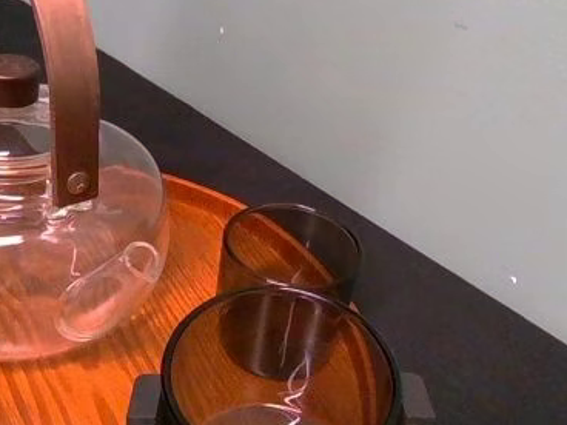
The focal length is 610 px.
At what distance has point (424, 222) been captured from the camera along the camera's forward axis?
417mm

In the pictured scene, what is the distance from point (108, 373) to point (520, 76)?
0.883 ft

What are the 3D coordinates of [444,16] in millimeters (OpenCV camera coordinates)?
(96, -117, 365)

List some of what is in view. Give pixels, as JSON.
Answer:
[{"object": "glass", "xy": [282, 376]}]

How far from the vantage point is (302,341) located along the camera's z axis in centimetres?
20.1

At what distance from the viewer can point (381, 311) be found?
1.160 ft

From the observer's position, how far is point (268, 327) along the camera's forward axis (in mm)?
201

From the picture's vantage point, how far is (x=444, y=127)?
38.6 centimetres

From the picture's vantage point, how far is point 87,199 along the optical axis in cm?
24.2

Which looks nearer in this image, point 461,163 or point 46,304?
point 46,304

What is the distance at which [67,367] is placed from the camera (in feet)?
0.91

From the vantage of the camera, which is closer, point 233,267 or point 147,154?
point 233,267

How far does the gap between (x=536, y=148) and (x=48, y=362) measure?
0.28 meters

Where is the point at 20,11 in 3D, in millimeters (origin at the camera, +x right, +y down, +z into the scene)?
(-321, -246, 724)

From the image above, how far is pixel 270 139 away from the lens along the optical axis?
50.7cm

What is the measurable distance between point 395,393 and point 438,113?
25.2 centimetres

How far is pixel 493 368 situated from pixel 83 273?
0.22 meters

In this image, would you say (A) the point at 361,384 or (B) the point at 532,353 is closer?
(A) the point at 361,384
